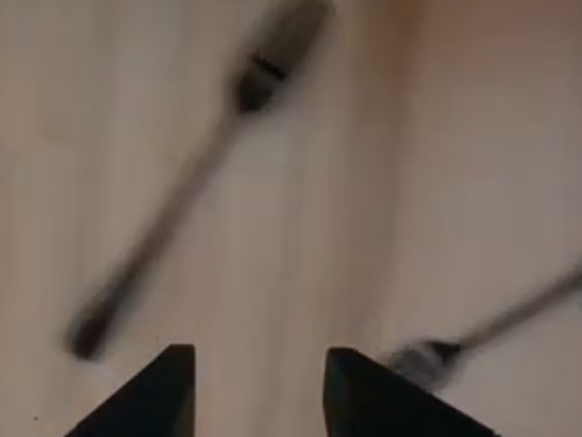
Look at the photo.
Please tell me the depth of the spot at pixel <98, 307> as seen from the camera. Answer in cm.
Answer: 31.7 cm
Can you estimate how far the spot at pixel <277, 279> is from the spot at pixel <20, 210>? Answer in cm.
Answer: 12.8 cm
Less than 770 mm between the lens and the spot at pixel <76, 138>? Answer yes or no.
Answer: yes
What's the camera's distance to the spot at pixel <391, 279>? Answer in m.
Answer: 0.328 m
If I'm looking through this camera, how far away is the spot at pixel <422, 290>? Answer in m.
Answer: 0.329 m
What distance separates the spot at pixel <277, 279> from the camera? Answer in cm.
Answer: 32.4 cm
